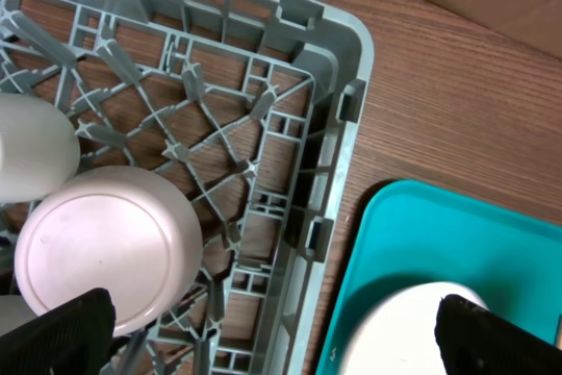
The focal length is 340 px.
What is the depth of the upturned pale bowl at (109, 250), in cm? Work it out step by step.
True span ≈ 10.6 cm
Opposite edges: (25, 223), (196, 271)
Apparent span = √((196 - 25)² + (271 - 223)²) = 178 px
Depth = focal length × true span / apparent span = 340 × 10.6 / 178 = 20.2 cm
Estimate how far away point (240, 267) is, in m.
0.30
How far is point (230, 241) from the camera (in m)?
0.26
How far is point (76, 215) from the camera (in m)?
0.20
